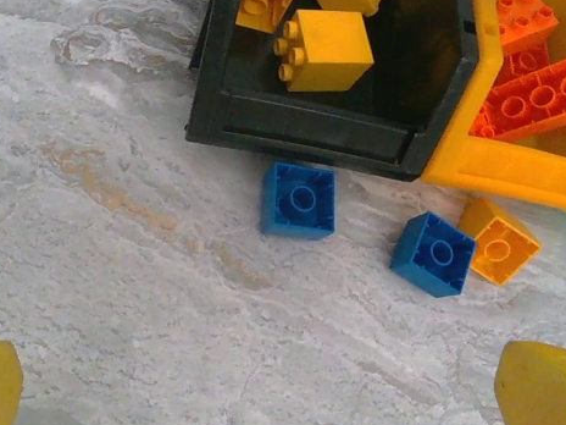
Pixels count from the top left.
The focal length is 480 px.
Operator: Poking the black bin seen at <382, 127> so it moves toward the image's vertical centre line: right or left side?
A) right
B) left
Robot: A
Operator: Which side of centre would the black bin seen at <382, 127> appear on in a copy of this photo wrongly mirrored left-to-right once, right or left?
A) right
B) left
Robot: B
